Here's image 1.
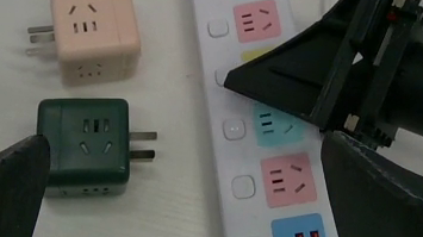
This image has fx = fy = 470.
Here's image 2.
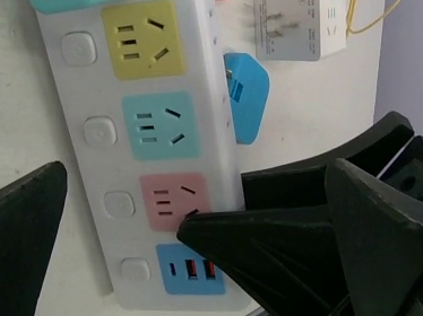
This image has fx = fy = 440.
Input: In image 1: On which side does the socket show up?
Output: right
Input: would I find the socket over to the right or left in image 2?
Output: left
